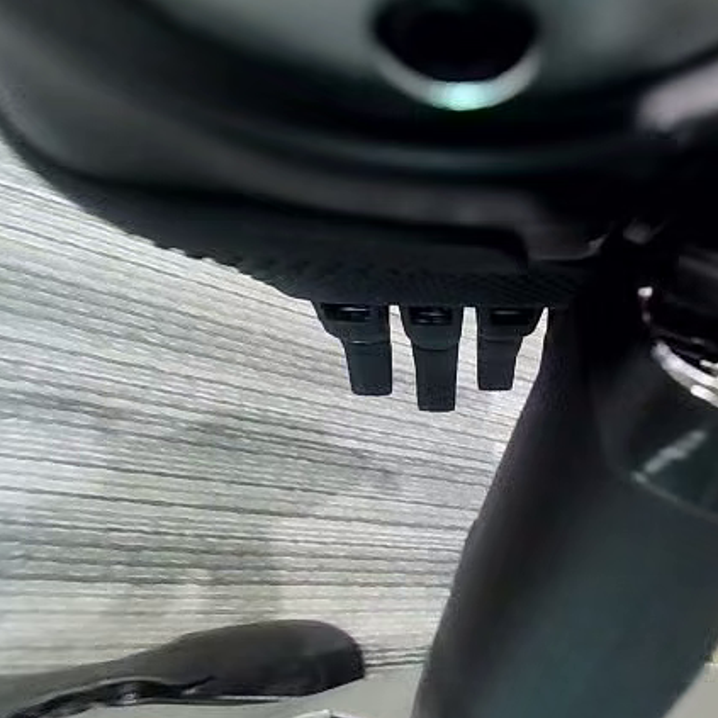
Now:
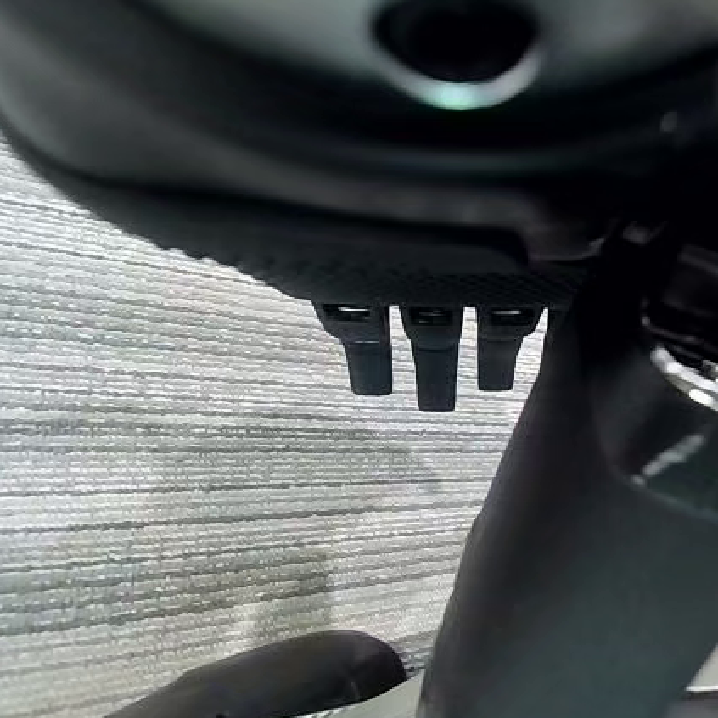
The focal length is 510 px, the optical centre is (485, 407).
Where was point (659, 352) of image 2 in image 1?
on the gripper
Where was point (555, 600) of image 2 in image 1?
on the gripper
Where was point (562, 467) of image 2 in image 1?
on the gripper
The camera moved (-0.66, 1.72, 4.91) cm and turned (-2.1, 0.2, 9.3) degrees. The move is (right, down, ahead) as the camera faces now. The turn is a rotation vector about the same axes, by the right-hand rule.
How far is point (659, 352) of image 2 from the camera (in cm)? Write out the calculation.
In image 1: it moves with the camera, so can't triangulate
Depth ≈ 5.4 cm
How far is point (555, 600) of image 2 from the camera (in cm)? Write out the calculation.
In image 1: it moves with the camera, so can't triangulate
Depth ≈ 6.4 cm
